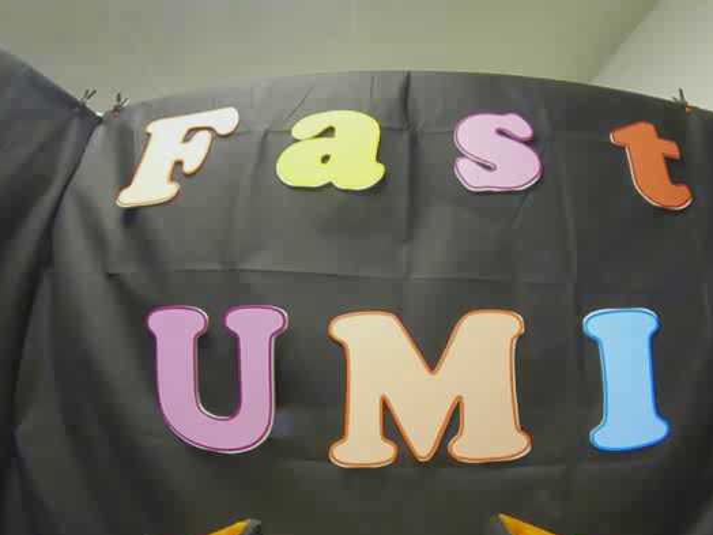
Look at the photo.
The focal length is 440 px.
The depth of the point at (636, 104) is 89 centimetres.
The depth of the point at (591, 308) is 72 centimetres.
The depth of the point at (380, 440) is 67 centimetres.
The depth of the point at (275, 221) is 86 centimetres.
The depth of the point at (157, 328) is 80 centimetres.
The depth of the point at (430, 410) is 68 centimetres.
